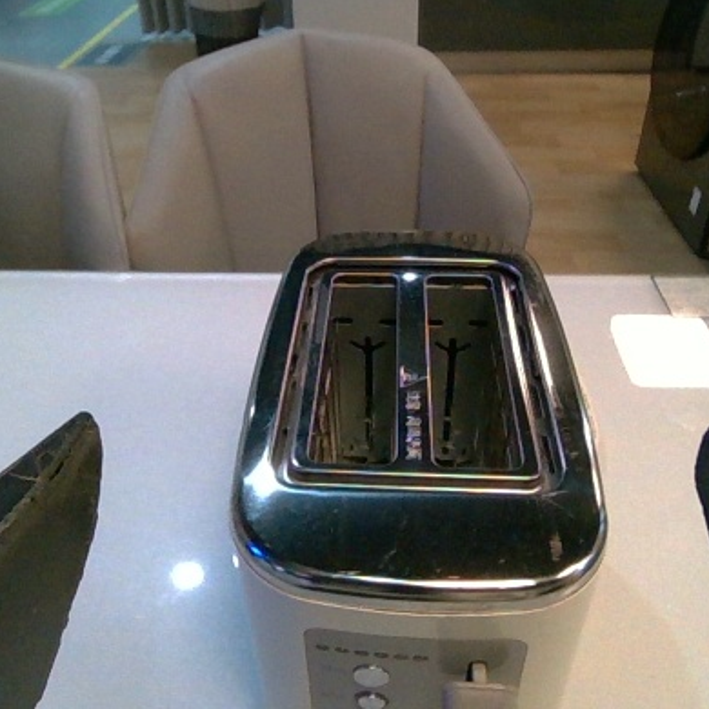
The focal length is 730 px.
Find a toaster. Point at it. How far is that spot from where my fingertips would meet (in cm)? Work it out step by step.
Where the fingertips would meet: at (394, 443), depth ≈ 10.0 cm
Toaster: at (420, 526), depth ≈ 27.4 cm
Forward = object depth - fingertip depth = 27.4 - 10.0 = 17.4 cm
Right of the fingertips ≈ 2.4 cm
Down from the fingertips ≈ 7.0 cm
Straight-line distance = √(forward² + right² + down²) = √(17.4² + 2.4² + 7.0²) = 18.9 cm
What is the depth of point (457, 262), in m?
0.420
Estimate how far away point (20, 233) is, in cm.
90.0
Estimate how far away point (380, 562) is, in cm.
26.3
